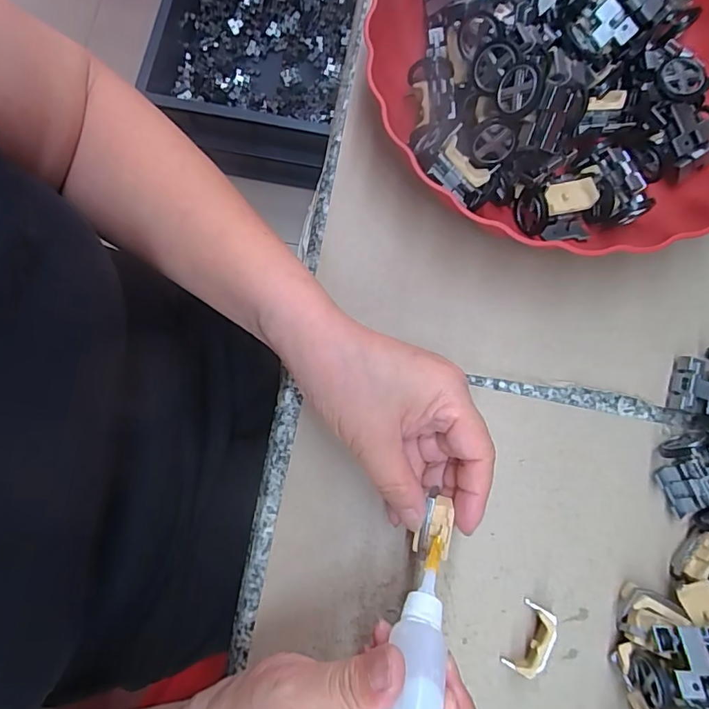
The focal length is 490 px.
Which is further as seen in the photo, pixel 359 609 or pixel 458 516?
pixel 359 609

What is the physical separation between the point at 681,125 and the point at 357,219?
0.657 feet

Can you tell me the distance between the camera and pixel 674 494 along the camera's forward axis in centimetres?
29.4

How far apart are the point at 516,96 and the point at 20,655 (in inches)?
13.09

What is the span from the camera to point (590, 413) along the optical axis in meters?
0.30

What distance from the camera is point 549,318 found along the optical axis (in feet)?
1.01

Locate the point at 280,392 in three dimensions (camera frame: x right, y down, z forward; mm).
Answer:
(-45, 22, 291)

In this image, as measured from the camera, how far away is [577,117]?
0.28 m

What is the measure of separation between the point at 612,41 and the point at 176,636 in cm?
47.5

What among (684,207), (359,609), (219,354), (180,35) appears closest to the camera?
(359,609)

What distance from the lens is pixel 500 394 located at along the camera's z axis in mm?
299

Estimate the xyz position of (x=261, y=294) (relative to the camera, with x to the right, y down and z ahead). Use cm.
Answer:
(-4.8, -3.1, 24.8)

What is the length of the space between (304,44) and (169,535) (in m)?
1.05

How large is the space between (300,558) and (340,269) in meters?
0.17

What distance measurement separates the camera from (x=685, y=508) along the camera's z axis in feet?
0.96

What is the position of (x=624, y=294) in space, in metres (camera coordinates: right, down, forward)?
(0.169, -0.039, 0.315)

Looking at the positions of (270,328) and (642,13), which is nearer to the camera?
(270,328)

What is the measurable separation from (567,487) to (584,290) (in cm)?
12.0

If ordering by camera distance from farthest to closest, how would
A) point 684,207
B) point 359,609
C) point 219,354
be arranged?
point 219,354 > point 684,207 > point 359,609

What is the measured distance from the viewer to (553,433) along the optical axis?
0.30 m

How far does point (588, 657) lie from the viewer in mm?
280

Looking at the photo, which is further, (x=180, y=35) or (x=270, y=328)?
(x=180, y=35)

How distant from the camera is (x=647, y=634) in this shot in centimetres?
26.6
